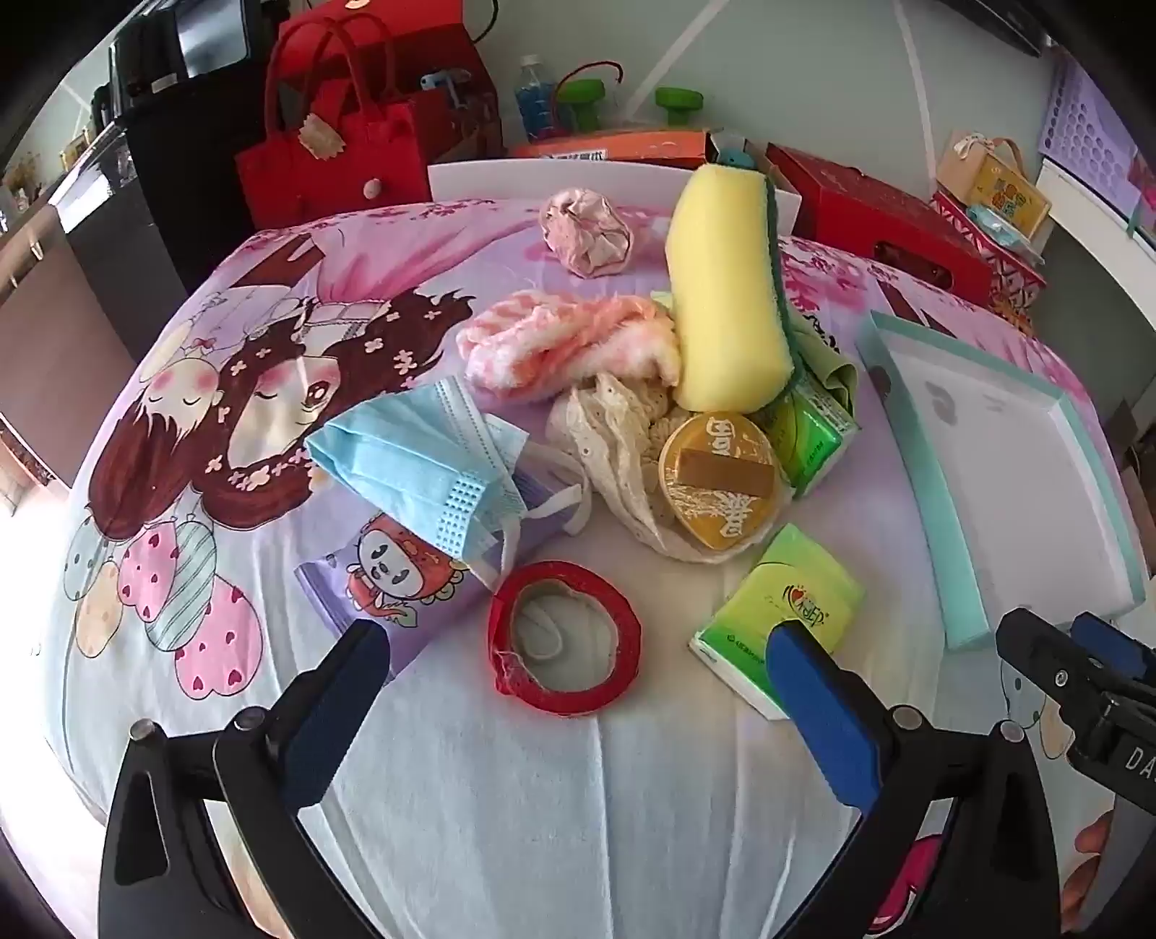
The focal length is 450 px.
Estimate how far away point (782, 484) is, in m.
0.176
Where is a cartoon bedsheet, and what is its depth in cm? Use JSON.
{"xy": [672, 813], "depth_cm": 12.6}
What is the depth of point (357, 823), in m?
0.117
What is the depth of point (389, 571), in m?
0.149
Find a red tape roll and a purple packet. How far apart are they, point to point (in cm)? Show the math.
Red tape roll: at (511, 680), depth ≈ 14.0 cm
Purple packet: at (391, 578), depth ≈ 14.7 cm
Offset in the image plane ≈ 5.5 cm
Depth offset = 14.7 - 14.0 = 0.7 cm
Straight-line distance = sqrt(offset in the image plane^2 + depth offset^2) = sqrt(5.5^2 + 0.7^2) = 5.5 cm
